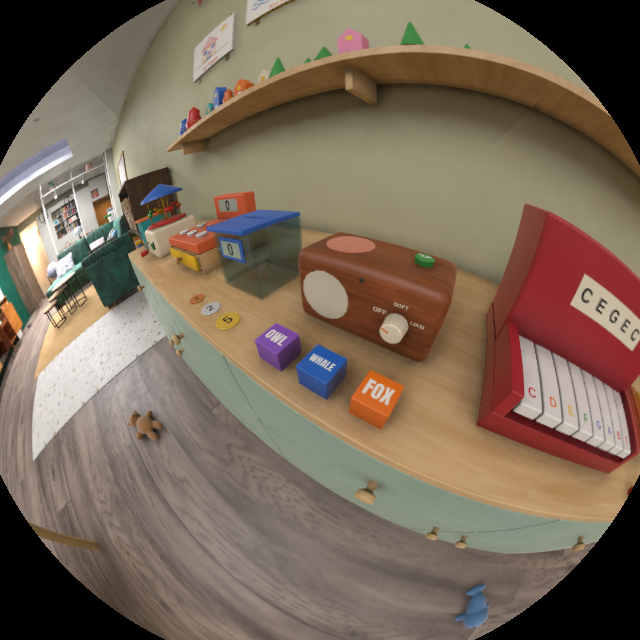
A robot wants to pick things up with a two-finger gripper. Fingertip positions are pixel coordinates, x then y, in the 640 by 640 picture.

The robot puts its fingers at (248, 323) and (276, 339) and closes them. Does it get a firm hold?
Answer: No

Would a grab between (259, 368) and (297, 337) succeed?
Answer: Yes

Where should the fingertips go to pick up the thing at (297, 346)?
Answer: [[249, 361], [310, 342]]

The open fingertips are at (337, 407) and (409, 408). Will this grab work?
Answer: Yes

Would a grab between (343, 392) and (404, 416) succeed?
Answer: Yes

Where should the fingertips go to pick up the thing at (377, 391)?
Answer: [[347, 390], [401, 417]]

